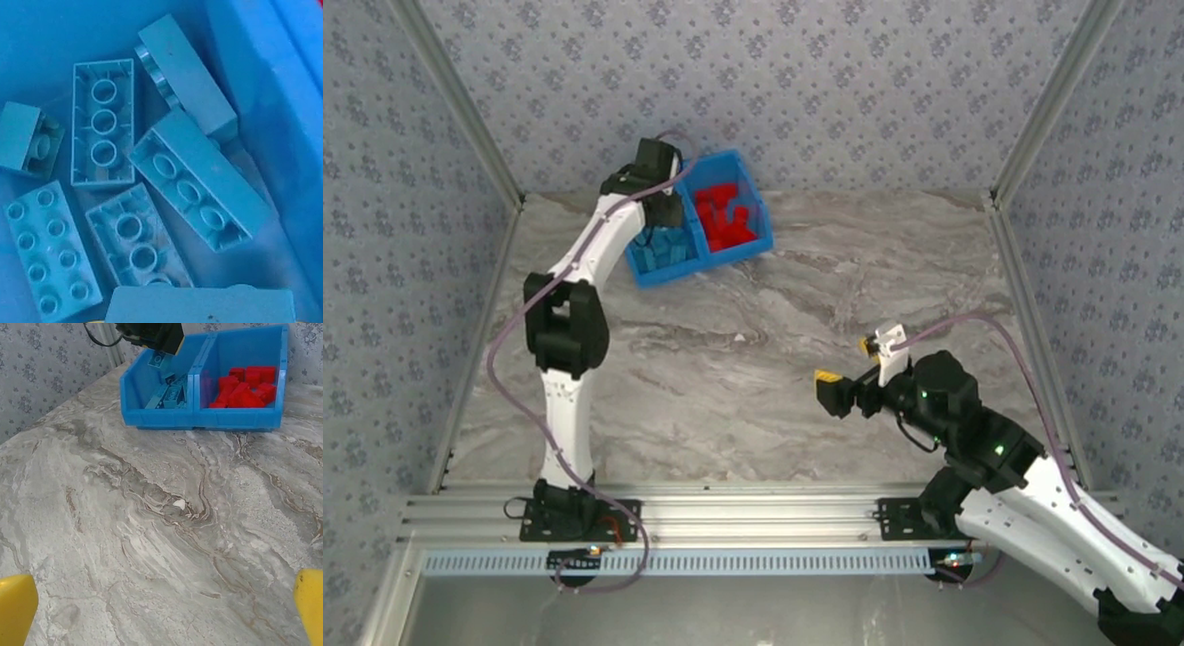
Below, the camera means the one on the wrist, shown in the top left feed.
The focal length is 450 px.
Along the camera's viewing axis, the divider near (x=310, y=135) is twelve centimetres out.
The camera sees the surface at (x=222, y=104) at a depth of twenty-one centimetres.
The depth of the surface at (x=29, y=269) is twenty-two centimetres.
